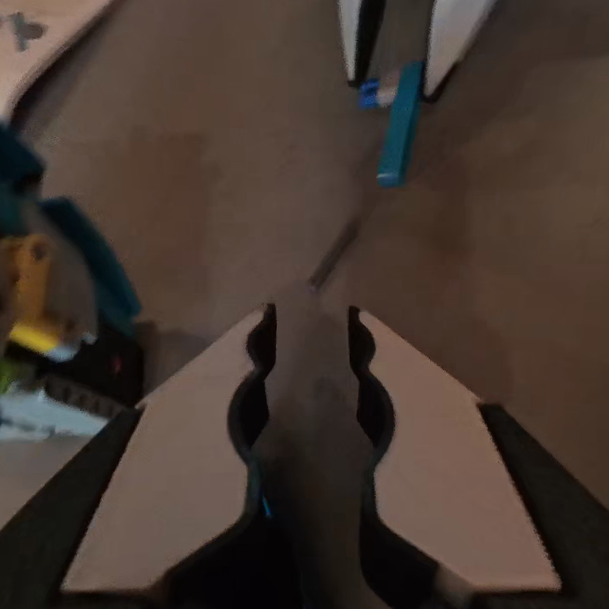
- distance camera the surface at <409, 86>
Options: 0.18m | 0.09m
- 0.18m
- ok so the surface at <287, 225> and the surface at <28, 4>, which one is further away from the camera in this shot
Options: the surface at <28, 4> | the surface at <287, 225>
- the surface at <28, 4>
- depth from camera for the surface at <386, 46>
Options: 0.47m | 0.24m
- 0.24m
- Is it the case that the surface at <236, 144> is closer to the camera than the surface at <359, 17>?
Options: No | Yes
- No
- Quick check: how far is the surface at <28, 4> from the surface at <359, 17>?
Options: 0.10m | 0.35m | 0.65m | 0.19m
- 0.19m
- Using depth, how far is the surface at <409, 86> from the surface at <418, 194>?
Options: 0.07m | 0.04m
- 0.04m
